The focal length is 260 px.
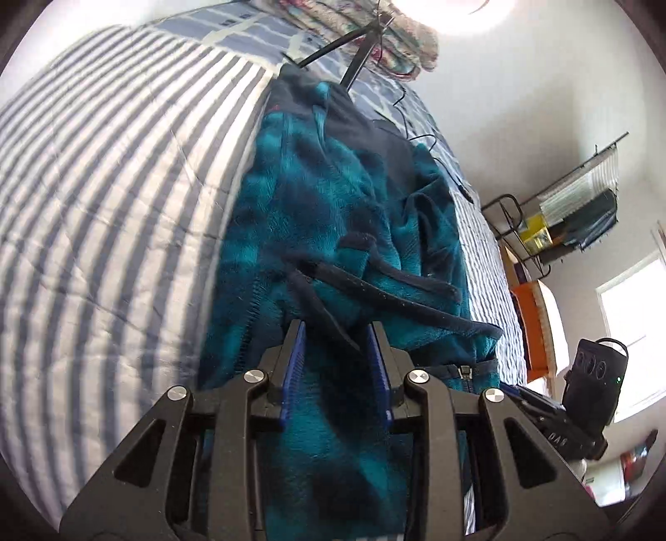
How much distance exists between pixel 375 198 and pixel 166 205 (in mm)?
171

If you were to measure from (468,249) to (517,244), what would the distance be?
92.06 inches

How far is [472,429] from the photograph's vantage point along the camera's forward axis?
6.2cm

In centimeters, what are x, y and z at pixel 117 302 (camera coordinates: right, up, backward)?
(-11.8, -2.0, -10.3)

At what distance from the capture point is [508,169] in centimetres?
165.4

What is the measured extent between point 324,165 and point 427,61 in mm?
963

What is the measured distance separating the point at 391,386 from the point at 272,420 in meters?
0.038

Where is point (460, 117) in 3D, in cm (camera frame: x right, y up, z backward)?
(82.1, 96.2, -131.1)

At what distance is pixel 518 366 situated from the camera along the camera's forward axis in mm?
424

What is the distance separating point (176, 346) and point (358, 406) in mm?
107

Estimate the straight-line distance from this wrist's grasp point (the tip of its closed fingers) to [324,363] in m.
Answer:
0.019

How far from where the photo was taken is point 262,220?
0.150 meters

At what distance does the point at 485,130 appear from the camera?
1.374 m

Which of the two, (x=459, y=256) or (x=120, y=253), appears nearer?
(x=120, y=253)

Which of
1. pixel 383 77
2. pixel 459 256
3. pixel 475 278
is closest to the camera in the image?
pixel 459 256

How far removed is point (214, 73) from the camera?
0.756 feet

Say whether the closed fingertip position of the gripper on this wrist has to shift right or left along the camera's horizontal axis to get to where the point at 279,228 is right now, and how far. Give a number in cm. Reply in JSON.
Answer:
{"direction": "left", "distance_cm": 3.3}

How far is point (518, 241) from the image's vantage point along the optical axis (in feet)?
6.876

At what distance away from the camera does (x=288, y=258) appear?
5.81 inches

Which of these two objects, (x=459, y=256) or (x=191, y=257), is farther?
(x=459, y=256)

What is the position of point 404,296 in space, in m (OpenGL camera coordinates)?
(0.047, -0.020, -0.167)

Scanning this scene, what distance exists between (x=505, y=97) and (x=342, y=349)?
6.034ft

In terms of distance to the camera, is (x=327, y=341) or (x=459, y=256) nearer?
(x=327, y=341)

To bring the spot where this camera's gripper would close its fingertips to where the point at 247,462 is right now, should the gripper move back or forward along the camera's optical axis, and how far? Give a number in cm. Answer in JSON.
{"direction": "back", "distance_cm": 8.5}

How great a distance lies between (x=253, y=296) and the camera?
0.429 ft

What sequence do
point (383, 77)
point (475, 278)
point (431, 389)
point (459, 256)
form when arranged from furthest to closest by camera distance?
point (383, 77) → point (475, 278) → point (459, 256) → point (431, 389)

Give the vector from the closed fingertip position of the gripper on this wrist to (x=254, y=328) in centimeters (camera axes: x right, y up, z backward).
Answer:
(-4.0, 0.3, 0.6)
